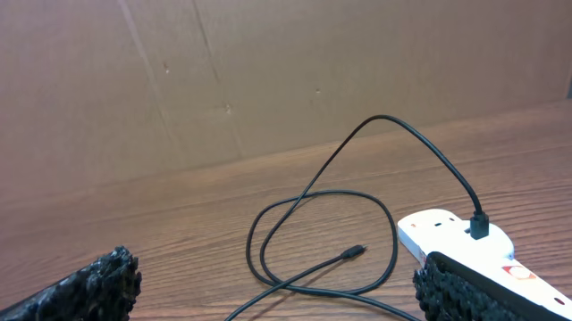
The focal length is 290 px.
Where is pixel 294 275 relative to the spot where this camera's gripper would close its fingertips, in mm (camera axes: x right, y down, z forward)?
(13, 98, 232)

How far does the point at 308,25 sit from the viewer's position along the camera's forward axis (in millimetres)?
537

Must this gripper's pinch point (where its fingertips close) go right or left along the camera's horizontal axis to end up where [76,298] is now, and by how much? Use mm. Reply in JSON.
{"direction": "left", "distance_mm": 48}

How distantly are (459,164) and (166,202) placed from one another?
515mm

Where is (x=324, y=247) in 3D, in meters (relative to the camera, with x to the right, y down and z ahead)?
(0.051, 0.109, 0.357)

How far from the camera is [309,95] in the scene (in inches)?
23.27

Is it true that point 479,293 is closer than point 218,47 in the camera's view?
Yes

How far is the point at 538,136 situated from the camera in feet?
1.52

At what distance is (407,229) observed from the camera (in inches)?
12.48

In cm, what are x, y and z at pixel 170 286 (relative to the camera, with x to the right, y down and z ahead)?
(-14.0, 15.8, 35.6)

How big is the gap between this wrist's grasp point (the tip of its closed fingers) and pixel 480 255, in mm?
215

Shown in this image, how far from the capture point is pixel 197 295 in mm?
334

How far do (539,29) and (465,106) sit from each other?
6.62 inches

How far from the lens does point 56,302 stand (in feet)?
0.20

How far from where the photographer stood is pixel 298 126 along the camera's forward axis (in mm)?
620

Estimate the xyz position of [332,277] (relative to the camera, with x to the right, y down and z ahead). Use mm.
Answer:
(53, 129, 313)

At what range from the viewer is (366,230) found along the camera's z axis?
36.5 centimetres

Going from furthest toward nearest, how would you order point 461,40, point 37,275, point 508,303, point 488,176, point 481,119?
1. point 481,119
2. point 461,40
3. point 37,275
4. point 488,176
5. point 508,303

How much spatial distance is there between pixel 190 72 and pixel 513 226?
57.8 centimetres

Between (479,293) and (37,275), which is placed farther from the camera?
(37,275)

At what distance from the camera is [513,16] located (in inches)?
19.95

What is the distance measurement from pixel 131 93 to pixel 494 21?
2.348ft

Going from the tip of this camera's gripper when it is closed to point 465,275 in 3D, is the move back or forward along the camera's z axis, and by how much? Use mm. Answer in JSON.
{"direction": "back", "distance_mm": 20}

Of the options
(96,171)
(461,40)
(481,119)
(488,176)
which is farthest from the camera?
(96,171)

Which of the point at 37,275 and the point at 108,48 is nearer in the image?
the point at 37,275

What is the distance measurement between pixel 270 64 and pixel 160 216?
0.35 metres

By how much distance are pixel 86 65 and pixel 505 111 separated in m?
0.86
